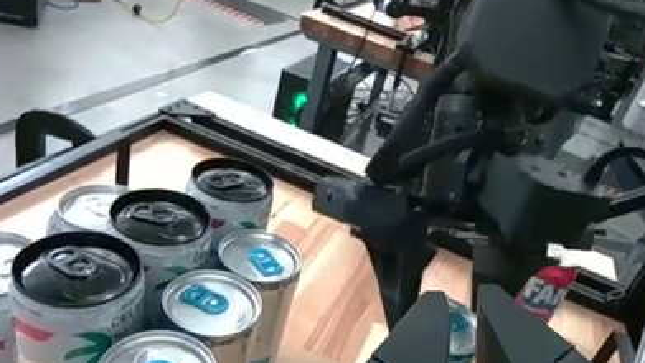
1. Measure how far the point at 142,86 and the point at 406,169 are from each other. I need it in inches.
Roughly 125.5 in.
2. Depth to the point at 406,169, please. I need it in inches.
12.3 in or so.
3. I need to know: is the point at 442,94 over 30 in from the camera?
No.
4. Given the point at 142,86 and the point at 220,103, return the one closer to the camera.
The point at 220,103, I think.
5. So how far away from us is the point at 503,261 in this picture? I need it in inches.
It's roughly 12.8 in from the lens.
6. What depth would a depth sensor at the camera report for the point at 47,315? I need it in inches.
9.9 in.
